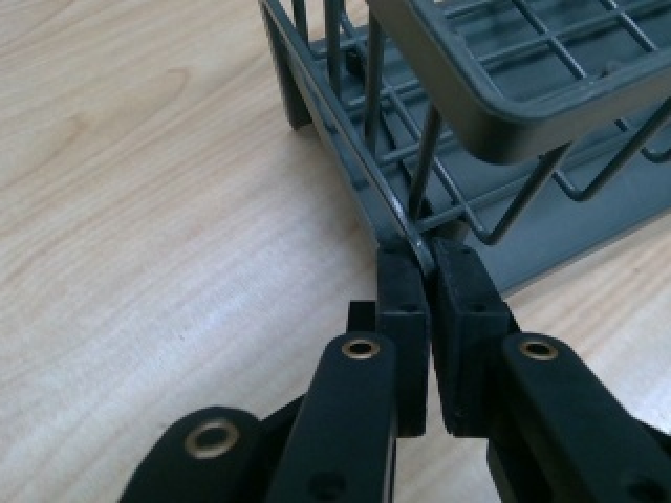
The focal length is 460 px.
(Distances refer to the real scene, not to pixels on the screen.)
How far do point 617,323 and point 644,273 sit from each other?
0.073 ft

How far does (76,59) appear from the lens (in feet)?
0.627

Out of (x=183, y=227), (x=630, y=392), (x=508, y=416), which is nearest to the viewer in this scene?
(x=508, y=416)

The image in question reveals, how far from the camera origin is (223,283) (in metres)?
0.151

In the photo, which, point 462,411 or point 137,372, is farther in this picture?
point 137,372

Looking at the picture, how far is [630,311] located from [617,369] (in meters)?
0.021

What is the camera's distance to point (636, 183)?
0.504ft

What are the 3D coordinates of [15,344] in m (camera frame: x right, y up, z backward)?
(-0.096, -0.028, -0.146)

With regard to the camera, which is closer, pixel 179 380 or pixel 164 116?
pixel 179 380

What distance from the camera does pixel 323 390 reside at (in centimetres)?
6.2

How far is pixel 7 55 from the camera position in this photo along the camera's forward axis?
192 mm

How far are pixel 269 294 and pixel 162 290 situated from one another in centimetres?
3.4

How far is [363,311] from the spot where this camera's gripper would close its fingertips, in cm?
2.8

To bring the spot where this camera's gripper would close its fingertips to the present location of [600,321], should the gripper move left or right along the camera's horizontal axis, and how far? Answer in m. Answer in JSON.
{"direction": "right", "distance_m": 0.067}

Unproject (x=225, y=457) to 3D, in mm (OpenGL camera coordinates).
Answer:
(-13, -24, -55)

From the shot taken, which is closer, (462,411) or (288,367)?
(462,411)

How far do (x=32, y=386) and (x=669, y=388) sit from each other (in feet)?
0.632

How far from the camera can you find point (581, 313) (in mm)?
143

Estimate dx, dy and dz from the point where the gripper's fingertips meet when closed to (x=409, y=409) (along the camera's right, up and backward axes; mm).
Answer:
(-7, -20, 35)

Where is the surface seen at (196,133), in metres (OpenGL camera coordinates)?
(-0.052, 0.044, -0.175)

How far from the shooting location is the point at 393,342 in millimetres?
71

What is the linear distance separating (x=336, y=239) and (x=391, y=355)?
90 mm

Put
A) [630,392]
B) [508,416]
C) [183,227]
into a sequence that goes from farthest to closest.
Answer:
[183,227] > [630,392] > [508,416]

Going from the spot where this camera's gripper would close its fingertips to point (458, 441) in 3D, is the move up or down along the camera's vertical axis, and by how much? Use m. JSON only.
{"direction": "down", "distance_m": 0.048}

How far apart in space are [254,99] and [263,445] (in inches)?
5.89

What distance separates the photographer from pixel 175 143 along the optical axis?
0.569ft

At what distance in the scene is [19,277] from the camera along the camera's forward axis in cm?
15.4
